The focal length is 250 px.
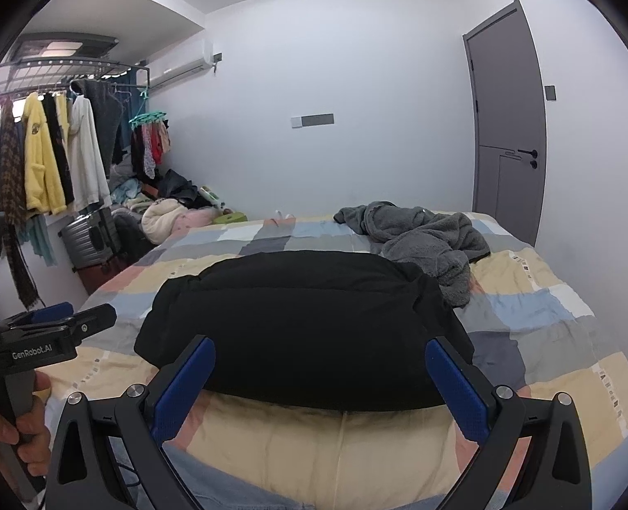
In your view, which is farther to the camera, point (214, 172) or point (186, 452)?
point (214, 172)

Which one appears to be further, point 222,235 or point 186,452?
point 222,235

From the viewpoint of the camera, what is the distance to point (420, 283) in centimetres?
41.7

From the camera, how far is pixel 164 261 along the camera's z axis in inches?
37.82

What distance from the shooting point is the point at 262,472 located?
25.6cm

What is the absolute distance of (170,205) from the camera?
6.015 feet

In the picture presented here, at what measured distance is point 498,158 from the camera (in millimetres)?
1398

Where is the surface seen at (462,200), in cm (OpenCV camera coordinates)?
(131.7, -49.7, 193.6)

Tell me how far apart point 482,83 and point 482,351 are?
2076mm

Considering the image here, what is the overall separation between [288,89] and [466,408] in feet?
7.161

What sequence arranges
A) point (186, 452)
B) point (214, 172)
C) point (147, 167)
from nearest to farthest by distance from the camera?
1. point (186, 452)
2. point (147, 167)
3. point (214, 172)

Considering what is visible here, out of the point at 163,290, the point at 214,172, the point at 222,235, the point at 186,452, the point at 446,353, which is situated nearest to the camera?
the point at 446,353

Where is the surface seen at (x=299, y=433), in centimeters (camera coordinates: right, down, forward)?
(-2.3, 27.5, 31.8)

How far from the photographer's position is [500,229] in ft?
2.942

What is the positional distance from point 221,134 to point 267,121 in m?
0.428

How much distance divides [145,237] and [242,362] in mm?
1992

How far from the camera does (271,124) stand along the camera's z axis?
185.8 cm

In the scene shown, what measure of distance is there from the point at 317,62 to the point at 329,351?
6.942 feet

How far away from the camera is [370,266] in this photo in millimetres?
468

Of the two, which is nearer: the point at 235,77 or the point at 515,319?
the point at 515,319

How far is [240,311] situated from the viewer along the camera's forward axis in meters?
0.347

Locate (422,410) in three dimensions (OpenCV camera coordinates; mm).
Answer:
(175, 249, 320)

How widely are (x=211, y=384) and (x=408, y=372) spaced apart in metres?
0.290
